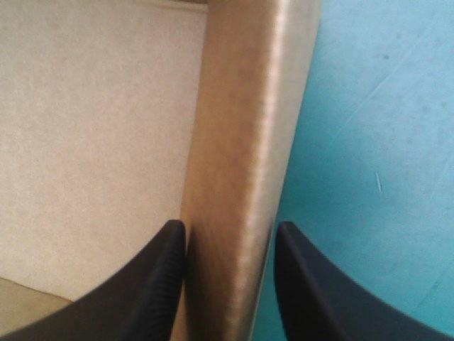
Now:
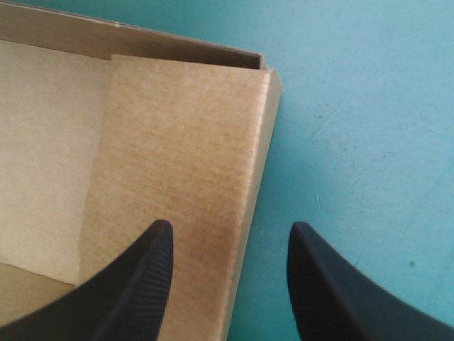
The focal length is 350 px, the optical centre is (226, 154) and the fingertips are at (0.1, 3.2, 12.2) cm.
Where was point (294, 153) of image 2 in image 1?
[342, 116]
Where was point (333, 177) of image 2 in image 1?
[405, 152]
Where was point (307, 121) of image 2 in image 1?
[364, 64]
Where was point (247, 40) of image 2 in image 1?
out of view
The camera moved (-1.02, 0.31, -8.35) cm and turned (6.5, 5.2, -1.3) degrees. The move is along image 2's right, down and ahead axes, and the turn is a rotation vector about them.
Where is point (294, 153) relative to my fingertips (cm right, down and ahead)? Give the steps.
Same point in image 1: (342, 116)
Lens distortion: small
Without the rotation = (342, 116) rotated by (-6.5, -5.2, 1.3) degrees = (307, 159)
Disparity in x = 307 - 294 = 13 px
Pixels from centre = 307 - 226 = 81 px
Depth = (focal length * move right - pixels from centre * move ahead) / disparity = (350 * (-1.02) - 81 * (-8.35)) / 13 = (-357 - (-676.35)) / 13 = 319.35 / 13 = 24.6 cm
Right of the camera = (x - centre x) * depth / focal length = (294 - 226) * 24.6 / 350 = 4.8 cm
Down from the camera = (y - centre y) * depth / focal length = (153 - 154) * 24.6 / 350 = -0.1 cm
From the fingertips = (right, down, depth) - fingertips = (4.8, -0.1, 24.6) - (0.1, 3.2, 12.2) = (4.7, -3.3, 12.4) cm
Between the fingers? no
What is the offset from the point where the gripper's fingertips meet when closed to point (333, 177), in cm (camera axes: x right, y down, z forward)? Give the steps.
Same point in image 1: (405, 152)
Lens distortion: small
Without the rotation = (405, 152) rotated by (-6.5, -5.2, 1.3) degrees = (367, 195)
Disparity in x = 367 - 333 = 34 px
Pixels from centre = 367 - 226 = 141 px
Depth = (focal length * move right - pixels from centre * move ahead) / disparity = (350 * (-1.02) - 141 * (-8.35)) / 34 = (-357 - (-1177.35)) / 34 = 820.35 / 34 = 24.1 cm
Right of the camera = (x - centre x) * depth / focal length = (333 - 226) * 24.1 / 350 = 7.4 cm
Down from the camera = (y - centre y) * depth / focal length = (177 - 154) * 24.1 / 350 = 1.6 cm
From the fingertips = (right, down, depth) - fingertips = (7.4, 1.6, 24.1) - (0.1, 3.2, 12.2) = (7.3, -1.6, 11.9) cm
Between the fingers? no
